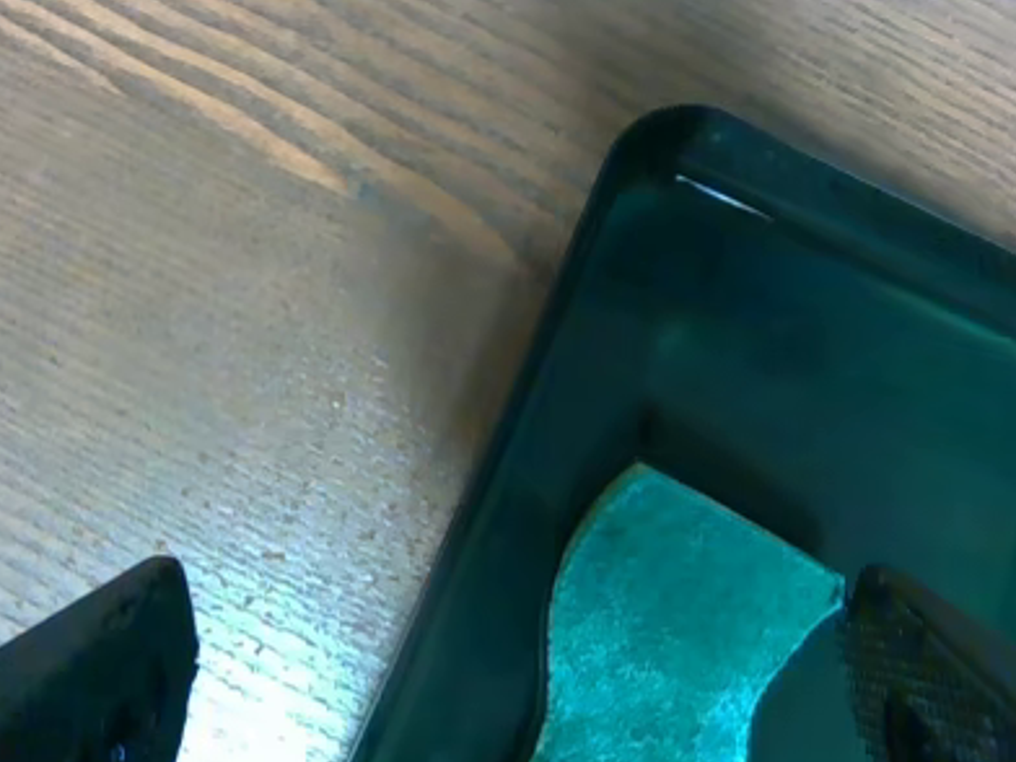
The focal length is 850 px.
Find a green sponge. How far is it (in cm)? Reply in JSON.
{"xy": [688, 605], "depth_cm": 21.4}
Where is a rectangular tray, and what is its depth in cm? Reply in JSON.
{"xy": [947, 415], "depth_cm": 26.2}
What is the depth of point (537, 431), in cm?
24.7
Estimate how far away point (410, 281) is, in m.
0.252
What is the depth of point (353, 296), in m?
0.249
